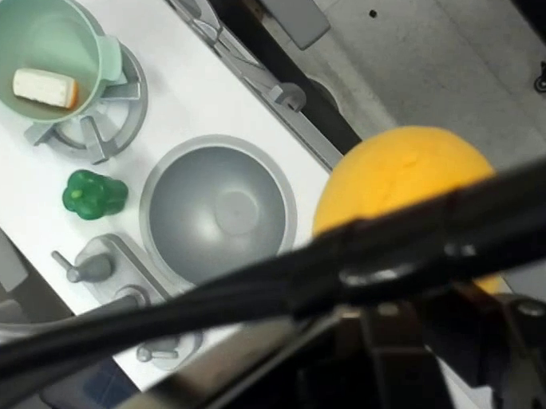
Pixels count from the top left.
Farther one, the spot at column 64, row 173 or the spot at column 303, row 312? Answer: the spot at column 64, row 173
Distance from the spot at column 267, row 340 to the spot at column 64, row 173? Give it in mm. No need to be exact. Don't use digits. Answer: five hundred fifty-seven millimetres
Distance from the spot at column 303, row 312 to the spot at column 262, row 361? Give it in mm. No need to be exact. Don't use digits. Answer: twelve millimetres
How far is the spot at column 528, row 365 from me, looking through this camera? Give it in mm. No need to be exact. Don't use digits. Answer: ninety-seven millimetres
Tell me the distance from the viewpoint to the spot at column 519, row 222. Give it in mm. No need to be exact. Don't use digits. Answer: ninety-two millimetres
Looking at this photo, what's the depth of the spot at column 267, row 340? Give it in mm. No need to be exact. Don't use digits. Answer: one hundred fourteen millimetres
